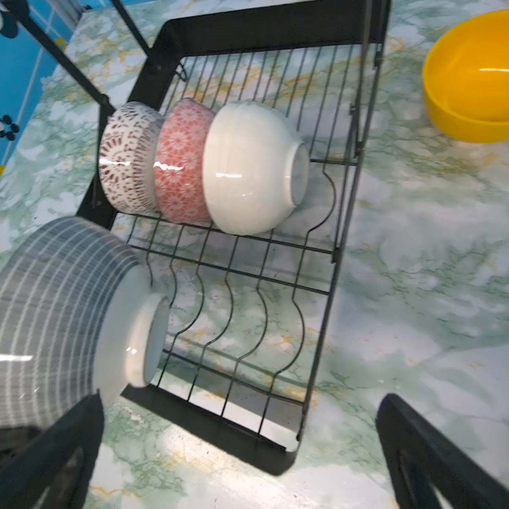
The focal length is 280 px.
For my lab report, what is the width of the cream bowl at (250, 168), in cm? About 9.4 cm
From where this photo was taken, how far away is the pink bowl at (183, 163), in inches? About 9.7 in
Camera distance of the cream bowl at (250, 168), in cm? About 22.3 cm
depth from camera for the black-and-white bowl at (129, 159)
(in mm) About 276 mm
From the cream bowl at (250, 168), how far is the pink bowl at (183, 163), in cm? About 6.1 cm
